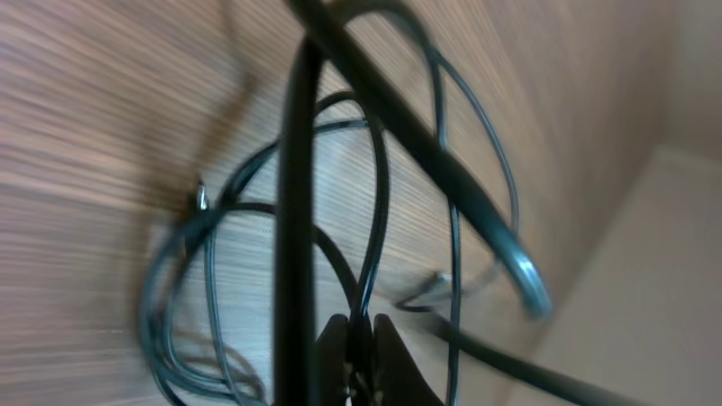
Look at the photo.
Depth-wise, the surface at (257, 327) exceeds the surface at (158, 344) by 34 millimeters.
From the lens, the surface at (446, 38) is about 182 millimeters away.
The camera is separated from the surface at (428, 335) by 324 millimeters.
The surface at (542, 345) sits 781 millimeters from the camera.
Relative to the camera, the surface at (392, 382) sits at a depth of 61 millimeters.
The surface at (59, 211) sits 104 millimeters from the camera.
